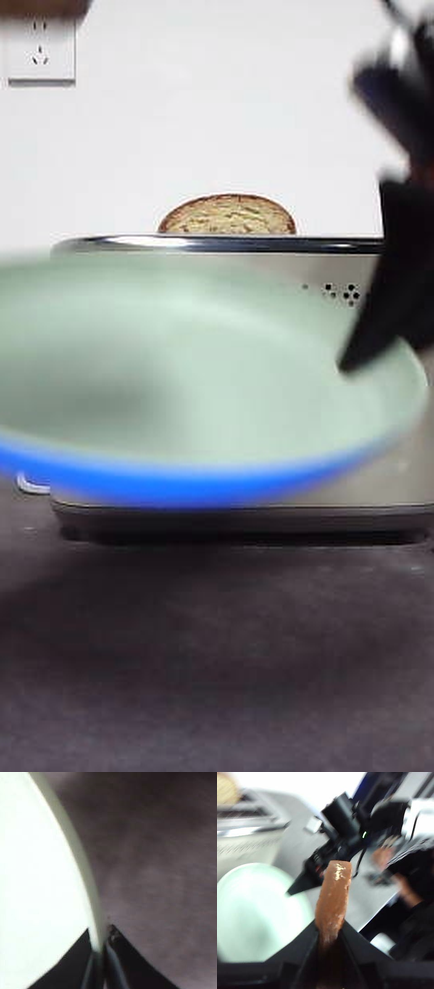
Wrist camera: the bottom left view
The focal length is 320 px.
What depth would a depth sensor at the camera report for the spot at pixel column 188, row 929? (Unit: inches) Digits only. 8.2
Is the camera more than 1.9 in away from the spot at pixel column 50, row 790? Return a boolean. true
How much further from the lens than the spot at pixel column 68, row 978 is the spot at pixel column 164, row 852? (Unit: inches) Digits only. 5.0
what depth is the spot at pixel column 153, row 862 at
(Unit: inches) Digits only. 8.7
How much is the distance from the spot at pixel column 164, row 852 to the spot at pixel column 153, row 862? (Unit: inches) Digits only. 0.4
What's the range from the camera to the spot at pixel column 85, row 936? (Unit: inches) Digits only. 4.7
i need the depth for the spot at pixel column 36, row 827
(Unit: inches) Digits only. 5.3
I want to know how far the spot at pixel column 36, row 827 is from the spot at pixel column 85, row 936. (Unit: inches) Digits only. 2.0
